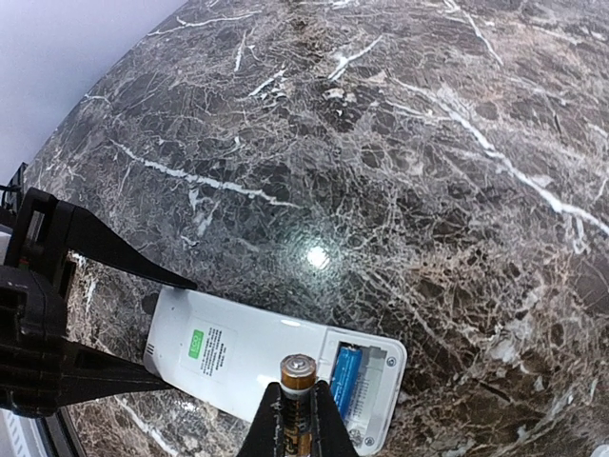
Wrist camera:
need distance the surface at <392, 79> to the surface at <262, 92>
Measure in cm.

11 centimetres

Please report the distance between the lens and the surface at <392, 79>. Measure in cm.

22 centimetres

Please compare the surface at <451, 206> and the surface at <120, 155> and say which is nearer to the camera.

The surface at <451, 206>

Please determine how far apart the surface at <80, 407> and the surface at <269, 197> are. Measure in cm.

22 centimetres

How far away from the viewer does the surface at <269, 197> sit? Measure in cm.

21 centimetres

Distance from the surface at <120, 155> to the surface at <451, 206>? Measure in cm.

31 centimetres

